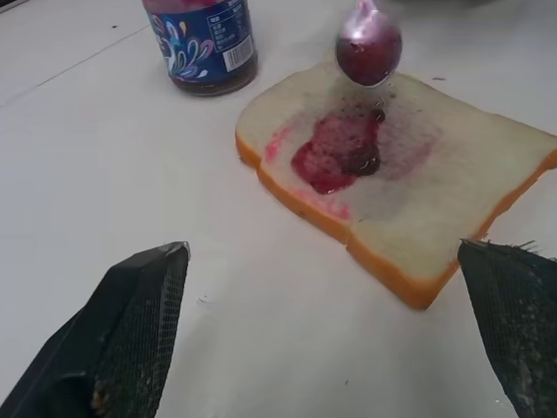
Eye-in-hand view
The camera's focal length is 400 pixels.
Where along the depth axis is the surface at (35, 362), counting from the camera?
The depth of the surface at (35, 362) is 0.062 m.
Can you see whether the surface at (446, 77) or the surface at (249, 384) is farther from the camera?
Of the surface at (446, 77) and the surface at (249, 384), the more remote from the camera is the surface at (446, 77).
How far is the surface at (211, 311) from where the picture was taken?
The distance from the camera to the surface at (211, 311) is 0.158 m.
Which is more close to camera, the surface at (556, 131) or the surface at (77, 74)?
When the surface at (556, 131) and the surface at (77, 74) are compared by distance to the camera, the closer is the surface at (556, 131).
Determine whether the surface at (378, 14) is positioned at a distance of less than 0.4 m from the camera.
Yes.
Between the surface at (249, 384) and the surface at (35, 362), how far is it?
The distance from the surface at (35, 362) to the surface at (249, 384) is 0.089 m.
